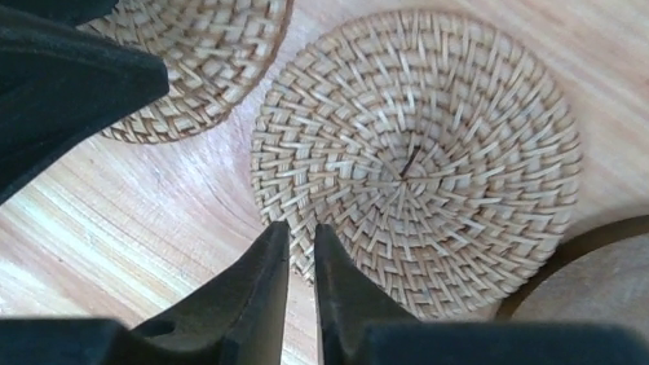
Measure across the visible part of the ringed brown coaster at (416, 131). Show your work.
True span: about 9.7 cm
Edges: (262, 104), (570, 210)
Apparent span = sqrt((570 - 262)^2 + (210 - 104)^2) = 326 px
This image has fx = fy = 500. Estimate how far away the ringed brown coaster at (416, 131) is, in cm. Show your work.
Depth = focal length * true span / apparent span = 500 * 9.7 / 326 = 14.9 cm
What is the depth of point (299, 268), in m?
0.170
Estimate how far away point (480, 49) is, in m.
0.140
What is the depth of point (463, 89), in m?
0.143
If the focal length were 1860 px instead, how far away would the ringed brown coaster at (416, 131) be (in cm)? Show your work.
Depth = focal length * true span / apparent span = 1860 * 9.7 / 326 = 55.3 cm
